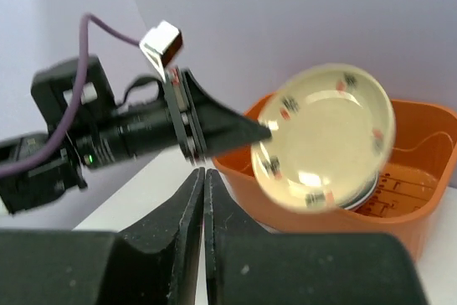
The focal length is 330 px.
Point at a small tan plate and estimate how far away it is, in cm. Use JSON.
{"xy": [331, 118], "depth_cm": 33.5}
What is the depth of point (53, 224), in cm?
84.3
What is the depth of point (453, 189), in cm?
59.8
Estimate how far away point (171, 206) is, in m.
0.099
